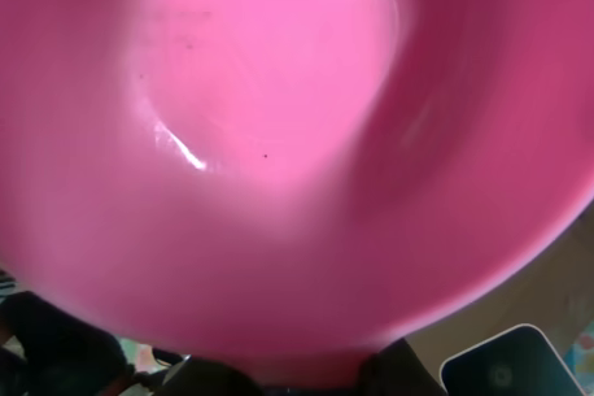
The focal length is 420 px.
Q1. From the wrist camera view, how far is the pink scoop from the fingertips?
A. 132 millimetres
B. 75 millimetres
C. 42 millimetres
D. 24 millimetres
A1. C.

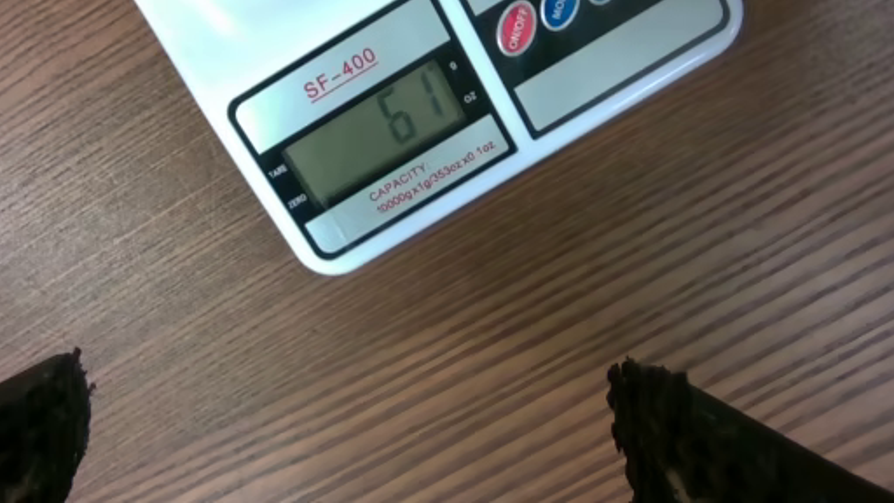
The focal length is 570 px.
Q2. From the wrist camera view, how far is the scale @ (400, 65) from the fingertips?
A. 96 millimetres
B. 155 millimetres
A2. A.

